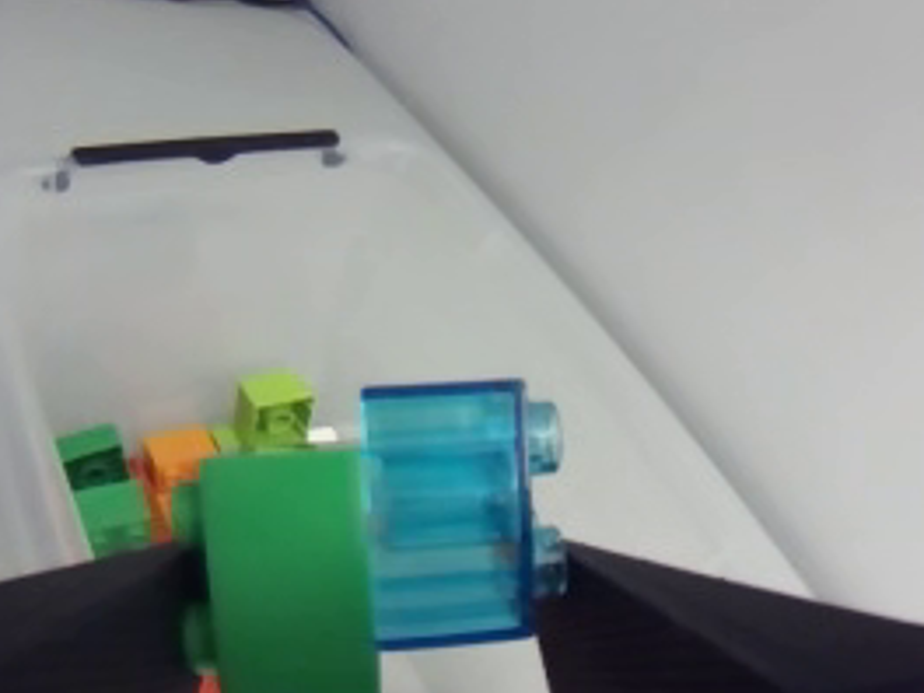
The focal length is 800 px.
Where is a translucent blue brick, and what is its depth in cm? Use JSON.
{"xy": [460, 442], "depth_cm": 11.0}
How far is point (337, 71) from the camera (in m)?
0.76
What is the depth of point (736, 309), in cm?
49.1
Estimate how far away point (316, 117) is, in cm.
68.0
